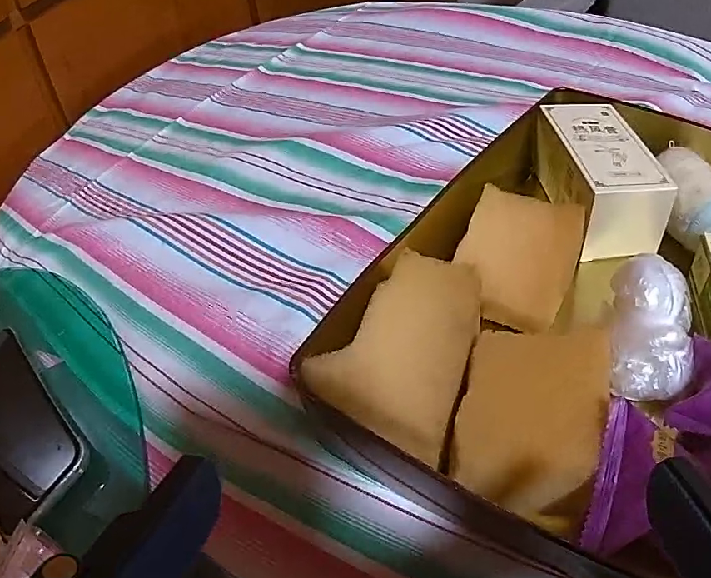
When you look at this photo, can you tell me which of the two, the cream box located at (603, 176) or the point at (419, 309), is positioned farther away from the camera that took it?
cream box located at (603, 176)
